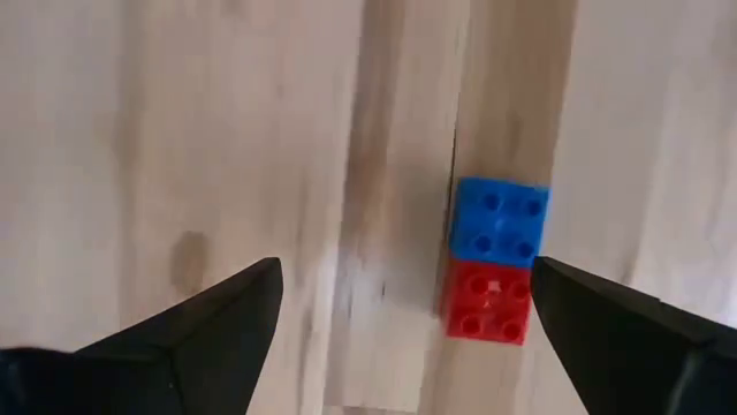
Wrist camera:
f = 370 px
Question: The point at 137,121 — depth? Reply in plain English.
Answer: Along the camera's viewing axis, the point at 137,121 is 0.160 metres out.

Question: Report the point-to-point distance between the point at 319,351 and the point at 137,121. Reply in plain English.
Answer: Between the point at 319,351 and the point at 137,121, the distance is 0.130 metres.

Question: distance camera the point at 616,383
Reply in plain English.
Answer: The point at 616,383 has a depth from the camera of 0.074 metres.

Question: Depth of the point at 553,268 from the viewer? Reply in plain English.
Answer: From the look of it, the point at 553,268 is 0.096 metres from the camera.

